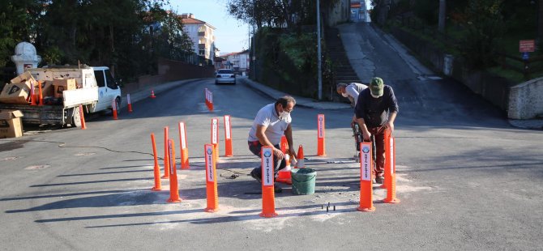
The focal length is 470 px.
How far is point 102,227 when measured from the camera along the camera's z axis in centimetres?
578

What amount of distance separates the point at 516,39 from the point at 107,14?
850 inches

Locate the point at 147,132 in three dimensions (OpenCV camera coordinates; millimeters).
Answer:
(-3979, 222, 15008)

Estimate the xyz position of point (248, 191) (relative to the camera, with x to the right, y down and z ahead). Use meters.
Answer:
(-0.37, 1.05, 7.41)

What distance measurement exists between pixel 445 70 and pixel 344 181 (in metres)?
20.0

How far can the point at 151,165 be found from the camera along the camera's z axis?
955 cm

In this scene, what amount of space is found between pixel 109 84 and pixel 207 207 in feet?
51.3

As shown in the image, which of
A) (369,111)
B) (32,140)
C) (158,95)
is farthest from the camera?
(158,95)

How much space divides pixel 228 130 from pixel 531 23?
2299 centimetres

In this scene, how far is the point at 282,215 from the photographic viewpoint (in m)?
6.10

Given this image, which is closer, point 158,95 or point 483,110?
point 483,110

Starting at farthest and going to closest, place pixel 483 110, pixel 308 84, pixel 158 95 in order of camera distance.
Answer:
pixel 158 95, pixel 308 84, pixel 483 110

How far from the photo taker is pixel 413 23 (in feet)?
113

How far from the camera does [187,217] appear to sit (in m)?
6.14

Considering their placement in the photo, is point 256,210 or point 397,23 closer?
point 256,210

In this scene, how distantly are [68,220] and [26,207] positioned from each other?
3.58ft

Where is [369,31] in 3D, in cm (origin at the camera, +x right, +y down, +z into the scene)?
(849, -807, 4019)

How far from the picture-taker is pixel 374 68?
90.2 feet

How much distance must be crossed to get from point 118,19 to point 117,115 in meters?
6.66

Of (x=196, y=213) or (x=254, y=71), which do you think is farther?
(x=254, y=71)

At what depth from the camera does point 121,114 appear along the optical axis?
21.4 meters

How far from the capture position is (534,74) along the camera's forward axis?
1795 cm

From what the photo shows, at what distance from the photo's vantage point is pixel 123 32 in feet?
125
